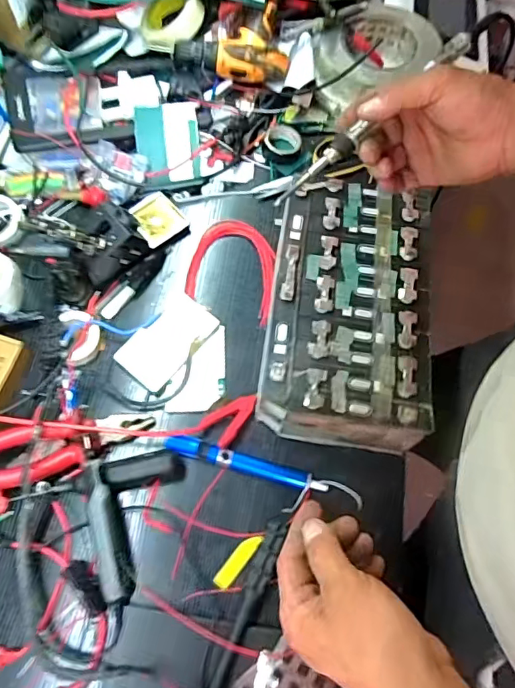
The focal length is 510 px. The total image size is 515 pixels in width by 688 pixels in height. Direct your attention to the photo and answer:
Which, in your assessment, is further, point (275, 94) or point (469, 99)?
point (275, 94)

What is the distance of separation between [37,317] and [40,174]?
22.7cm

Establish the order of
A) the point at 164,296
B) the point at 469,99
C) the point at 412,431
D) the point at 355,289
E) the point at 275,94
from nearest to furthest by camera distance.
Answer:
the point at 469,99, the point at 412,431, the point at 355,289, the point at 164,296, the point at 275,94

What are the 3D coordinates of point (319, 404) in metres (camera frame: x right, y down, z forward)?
(0.062, 0.059, 0.533)

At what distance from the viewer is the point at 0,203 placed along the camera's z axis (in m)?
0.680

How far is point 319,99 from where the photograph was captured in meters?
0.799

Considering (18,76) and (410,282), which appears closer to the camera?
(410,282)

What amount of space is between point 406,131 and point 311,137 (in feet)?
1.189

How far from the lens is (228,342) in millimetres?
657

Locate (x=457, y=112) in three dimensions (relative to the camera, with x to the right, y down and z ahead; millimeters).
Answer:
(157, -184, 394)

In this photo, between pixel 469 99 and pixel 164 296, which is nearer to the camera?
pixel 469 99

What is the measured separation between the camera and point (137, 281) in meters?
0.680

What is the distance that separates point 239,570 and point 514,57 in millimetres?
1786

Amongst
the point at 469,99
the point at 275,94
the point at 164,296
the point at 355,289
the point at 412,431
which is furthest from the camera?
the point at 275,94

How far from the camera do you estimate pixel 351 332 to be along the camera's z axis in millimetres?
570

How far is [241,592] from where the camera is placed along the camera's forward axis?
538mm

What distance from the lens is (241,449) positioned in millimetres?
610

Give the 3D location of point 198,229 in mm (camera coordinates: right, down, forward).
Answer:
(-87, -169, 724)

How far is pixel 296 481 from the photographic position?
1.945ft

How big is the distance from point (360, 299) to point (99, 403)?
341 mm

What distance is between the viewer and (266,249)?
2.344 feet

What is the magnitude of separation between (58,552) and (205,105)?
2.115 feet
